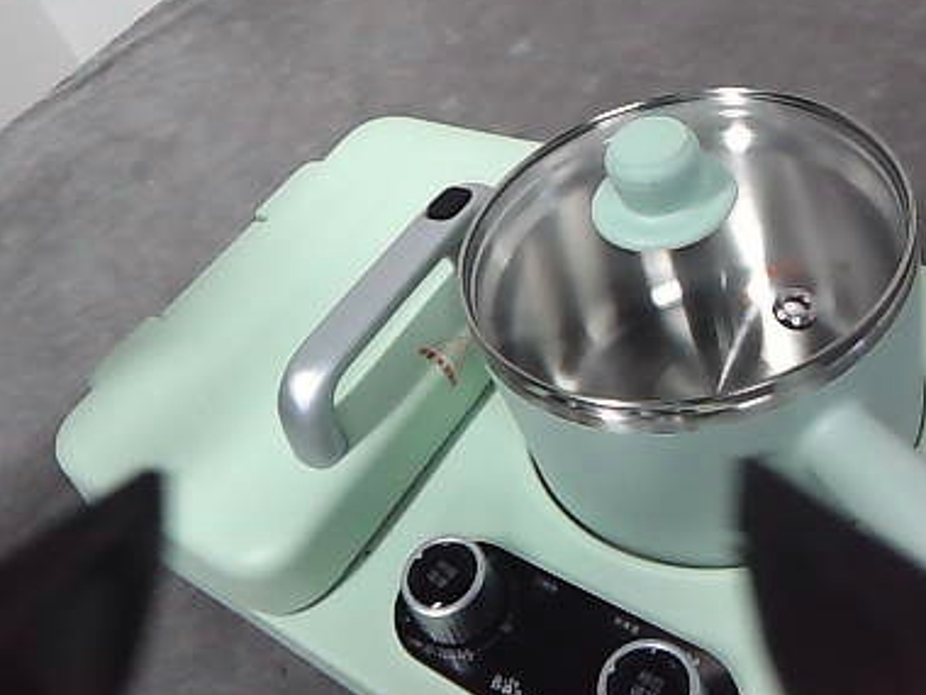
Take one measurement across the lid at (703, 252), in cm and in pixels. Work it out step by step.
Actual size: about 15.4 cm
Opposite edges: (463, 292), (915, 217)
Size in the image = sqrt((915 - 463)^2 + (292 - 217)^2) = 458 px
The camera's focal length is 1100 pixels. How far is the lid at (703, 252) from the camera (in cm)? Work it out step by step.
Distance = focal length * actual size / size in the image = 1100 * 15.4 / 458 = 37.0 cm
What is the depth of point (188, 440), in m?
0.47
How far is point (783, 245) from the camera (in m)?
0.39
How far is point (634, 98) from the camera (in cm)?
69.5
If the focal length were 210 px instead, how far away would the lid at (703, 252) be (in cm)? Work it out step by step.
Distance = focal length * actual size / size in the image = 210 * 15.4 / 458 = 7.1 cm
